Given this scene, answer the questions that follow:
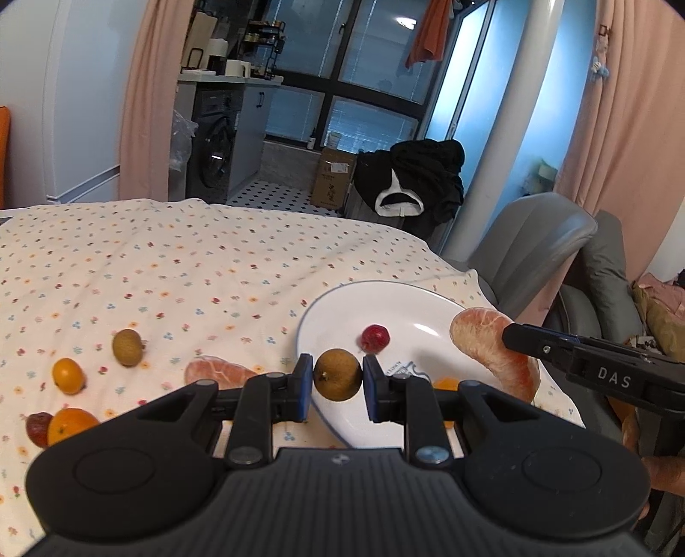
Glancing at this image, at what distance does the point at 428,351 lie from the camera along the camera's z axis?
0.957ft

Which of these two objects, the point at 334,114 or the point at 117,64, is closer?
the point at 117,64

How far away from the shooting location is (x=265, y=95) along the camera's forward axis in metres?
2.072

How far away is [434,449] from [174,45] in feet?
4.293

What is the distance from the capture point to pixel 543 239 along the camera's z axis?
89.6 centimetres

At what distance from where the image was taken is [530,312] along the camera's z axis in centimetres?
111.3

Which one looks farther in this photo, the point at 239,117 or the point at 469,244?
the point at 239,117

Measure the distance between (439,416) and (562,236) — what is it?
0.971 meters

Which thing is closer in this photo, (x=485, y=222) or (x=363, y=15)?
(x=485, y=222)

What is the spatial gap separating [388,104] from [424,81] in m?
0.373

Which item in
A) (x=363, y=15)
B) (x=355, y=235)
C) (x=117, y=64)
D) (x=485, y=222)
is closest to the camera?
(x=355, y=235)

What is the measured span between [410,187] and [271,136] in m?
1.926

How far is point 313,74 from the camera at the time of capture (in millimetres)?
2252

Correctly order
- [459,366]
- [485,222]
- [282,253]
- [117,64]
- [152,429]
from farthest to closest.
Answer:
[485,222], [117,64], [282,253], [459,366], [152,429]

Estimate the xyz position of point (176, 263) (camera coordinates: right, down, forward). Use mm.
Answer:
(-175, -26, 310)

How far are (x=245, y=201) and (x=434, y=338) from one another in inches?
84.72

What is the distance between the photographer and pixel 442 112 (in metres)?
1.887

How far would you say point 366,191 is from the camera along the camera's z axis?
1.142 meters

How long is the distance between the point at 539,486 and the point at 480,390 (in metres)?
0.050

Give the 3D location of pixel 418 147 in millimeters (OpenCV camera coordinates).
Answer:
(312, -549, 1142)

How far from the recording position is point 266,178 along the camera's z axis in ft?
8.747

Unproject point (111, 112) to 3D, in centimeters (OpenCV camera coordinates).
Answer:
(-74.1, -56.6, 71.7)

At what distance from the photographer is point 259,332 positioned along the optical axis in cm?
25.8
